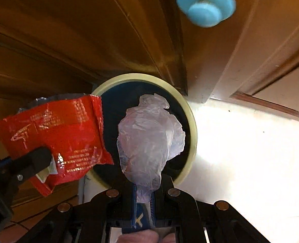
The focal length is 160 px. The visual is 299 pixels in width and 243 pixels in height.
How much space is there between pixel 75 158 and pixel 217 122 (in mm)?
467

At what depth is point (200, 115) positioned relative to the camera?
509 mm

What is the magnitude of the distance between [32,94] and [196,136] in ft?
1.244

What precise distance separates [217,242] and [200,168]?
48.8cm

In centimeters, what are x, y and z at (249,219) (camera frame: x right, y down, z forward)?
(40.1, 37.7, 43.5)

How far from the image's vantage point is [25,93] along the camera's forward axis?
26.9 cm

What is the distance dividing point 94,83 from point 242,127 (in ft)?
1.753

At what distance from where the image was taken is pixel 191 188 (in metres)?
0.504

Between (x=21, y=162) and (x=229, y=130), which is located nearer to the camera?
(x=21, y=162)

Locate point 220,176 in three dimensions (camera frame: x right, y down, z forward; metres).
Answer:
(0.246, 0.187, 0.483)

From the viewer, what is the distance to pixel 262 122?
44.8 centimetres

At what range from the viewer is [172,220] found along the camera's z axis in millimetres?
65

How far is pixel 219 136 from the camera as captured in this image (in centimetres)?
49.2

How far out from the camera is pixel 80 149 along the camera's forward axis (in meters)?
0.143

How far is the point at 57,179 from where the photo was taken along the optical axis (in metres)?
0.129

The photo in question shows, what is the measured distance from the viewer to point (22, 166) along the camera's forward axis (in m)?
0.080

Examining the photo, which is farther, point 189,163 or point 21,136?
point 189,163

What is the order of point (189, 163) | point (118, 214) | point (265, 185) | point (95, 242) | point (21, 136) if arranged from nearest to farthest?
point (95, 242) → point (118, 214) → point (21, 136) → point (189, 163) → point (265, 185)

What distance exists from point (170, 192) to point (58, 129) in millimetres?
112

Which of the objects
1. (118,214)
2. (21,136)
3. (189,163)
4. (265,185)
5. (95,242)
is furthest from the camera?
(265,185)

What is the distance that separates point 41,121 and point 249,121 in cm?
55.9

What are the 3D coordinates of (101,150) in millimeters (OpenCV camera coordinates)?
(-50, 31, 158)
